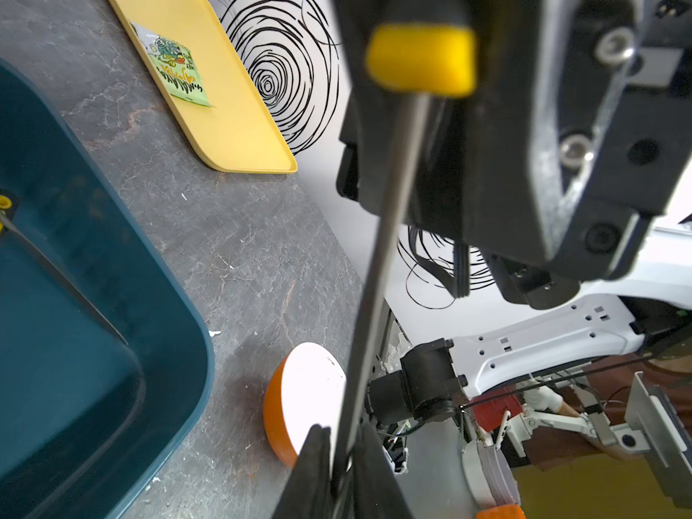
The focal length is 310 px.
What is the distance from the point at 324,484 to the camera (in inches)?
2.77

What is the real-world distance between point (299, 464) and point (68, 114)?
34.7 cm

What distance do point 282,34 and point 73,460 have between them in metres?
0.729

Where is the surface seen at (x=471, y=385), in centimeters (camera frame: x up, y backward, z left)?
(-14.5, -37.7, -15.3)

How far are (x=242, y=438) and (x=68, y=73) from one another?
0.359 metres

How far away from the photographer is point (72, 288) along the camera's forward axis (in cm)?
20.2

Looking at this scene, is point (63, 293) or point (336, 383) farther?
point (336, 383)

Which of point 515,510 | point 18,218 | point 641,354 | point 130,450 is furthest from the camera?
point 515,510

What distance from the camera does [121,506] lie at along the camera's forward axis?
13.3 centimetres

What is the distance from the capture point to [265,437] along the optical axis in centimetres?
29.2

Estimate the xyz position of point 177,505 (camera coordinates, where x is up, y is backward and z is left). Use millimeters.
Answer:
(-159, -207, 116)

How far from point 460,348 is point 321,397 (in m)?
0.190

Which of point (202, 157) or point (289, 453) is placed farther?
point (202, 157)

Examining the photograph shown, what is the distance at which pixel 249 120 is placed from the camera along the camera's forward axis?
0.547 m

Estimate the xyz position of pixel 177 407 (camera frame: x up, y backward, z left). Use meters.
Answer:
(-0.085, -0.185, 0.104)

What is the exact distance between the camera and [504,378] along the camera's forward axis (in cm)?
37.7

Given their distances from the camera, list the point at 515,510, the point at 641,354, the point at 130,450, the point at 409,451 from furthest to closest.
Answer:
the point at 515,510
the point at 409,451
the point at 641,354
the point at 130,450

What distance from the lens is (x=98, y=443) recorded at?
181 mm

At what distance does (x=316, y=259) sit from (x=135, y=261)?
1.167 feet

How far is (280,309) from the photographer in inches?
15.67

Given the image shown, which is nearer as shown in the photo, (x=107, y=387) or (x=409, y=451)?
(x=107, y=387)

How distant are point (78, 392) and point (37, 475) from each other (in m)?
0.042

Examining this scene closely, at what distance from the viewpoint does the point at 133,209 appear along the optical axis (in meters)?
0.279
